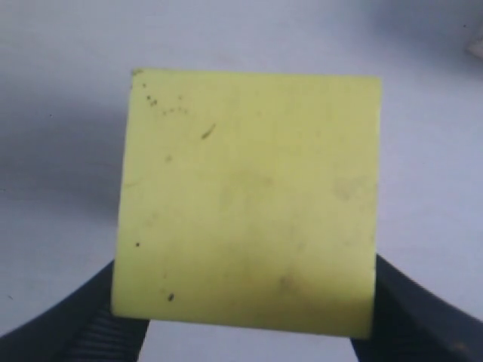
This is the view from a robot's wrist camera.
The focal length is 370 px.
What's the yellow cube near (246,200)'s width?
2.3 in, roughly.
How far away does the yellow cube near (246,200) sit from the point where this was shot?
The yellow cube near (246,200) sits about 3.3 in away.
